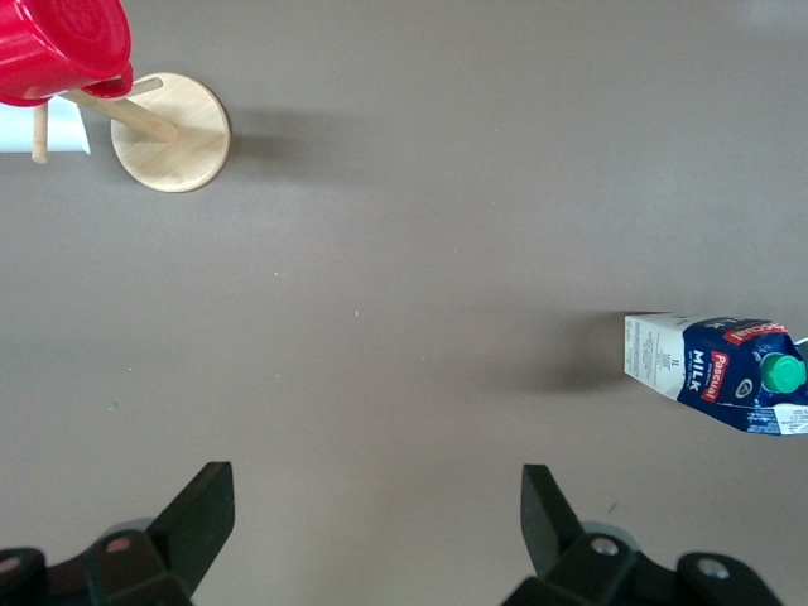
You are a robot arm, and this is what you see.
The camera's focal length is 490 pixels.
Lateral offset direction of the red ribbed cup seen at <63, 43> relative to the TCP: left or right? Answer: It's left for the red ribbed cup seen at <63, 43>.
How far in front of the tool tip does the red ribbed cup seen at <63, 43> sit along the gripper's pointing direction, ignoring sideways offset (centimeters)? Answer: The red ribbed cup seen at <63, 43> is 10.8 centimeters ahead.
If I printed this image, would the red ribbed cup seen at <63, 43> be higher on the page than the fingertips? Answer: Yes.
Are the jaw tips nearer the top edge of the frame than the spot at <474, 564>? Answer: Yes.
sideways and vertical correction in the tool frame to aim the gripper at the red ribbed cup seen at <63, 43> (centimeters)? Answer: The sideways and vertical offset from the gripper's axis to the red ribbed cup seen at <63, 43> is 17.1 centimeters left and 19.3 centimeters up.
